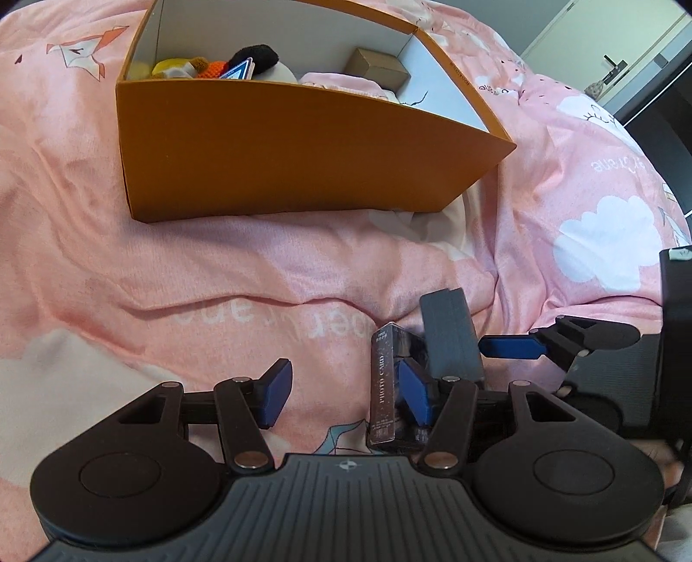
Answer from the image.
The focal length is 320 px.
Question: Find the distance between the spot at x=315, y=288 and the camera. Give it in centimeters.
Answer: Around 21.5 cm.

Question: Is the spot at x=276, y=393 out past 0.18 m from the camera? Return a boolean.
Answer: False

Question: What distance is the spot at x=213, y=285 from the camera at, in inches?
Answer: Maybe 6.9 in.

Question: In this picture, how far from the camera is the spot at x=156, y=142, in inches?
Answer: Around 5.3 in.

